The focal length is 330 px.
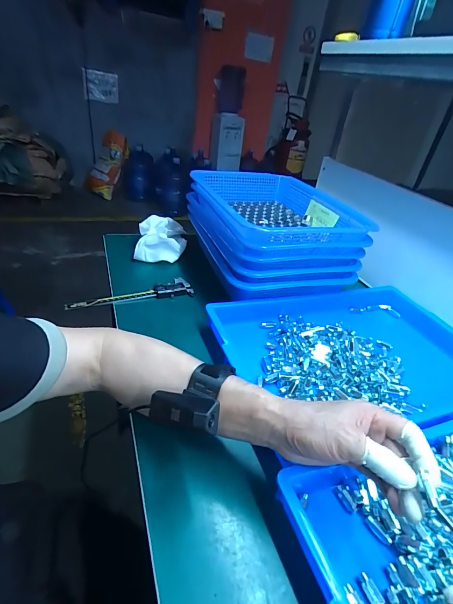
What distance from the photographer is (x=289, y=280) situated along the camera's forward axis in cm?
58.1

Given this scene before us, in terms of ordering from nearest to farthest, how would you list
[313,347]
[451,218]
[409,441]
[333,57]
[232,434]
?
[409,441] → [232,434] → [313,347] → [451,218] → [333,57]

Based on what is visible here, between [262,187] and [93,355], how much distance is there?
0.61 meters

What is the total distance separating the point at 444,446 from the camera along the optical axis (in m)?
0.39

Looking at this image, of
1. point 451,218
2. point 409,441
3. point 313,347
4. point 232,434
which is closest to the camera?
point 409,441

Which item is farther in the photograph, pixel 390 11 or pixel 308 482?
pixel 390 11

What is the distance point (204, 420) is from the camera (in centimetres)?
29.3

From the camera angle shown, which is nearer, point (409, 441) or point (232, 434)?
point (409, 441)

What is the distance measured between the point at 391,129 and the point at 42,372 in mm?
1176

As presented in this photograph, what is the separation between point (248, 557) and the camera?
0.30 m

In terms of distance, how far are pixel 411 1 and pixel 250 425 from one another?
0.79m

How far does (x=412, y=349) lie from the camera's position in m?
0.66

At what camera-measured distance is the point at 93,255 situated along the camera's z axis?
2.17 metres

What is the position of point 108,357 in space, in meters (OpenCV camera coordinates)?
(-0.134, 0.063, 0.373)

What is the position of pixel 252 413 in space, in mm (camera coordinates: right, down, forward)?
(25, 108, 318)

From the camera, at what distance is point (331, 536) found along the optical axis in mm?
329

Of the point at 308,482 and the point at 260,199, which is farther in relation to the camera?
the point at 260,199

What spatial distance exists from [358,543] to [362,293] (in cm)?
44.3

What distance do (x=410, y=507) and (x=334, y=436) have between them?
0.08 metres

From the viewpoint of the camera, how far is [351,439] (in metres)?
0.27

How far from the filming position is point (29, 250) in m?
2.19

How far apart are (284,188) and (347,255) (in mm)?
295

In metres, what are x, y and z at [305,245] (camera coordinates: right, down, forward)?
(0.130, -0.093, 0.540)
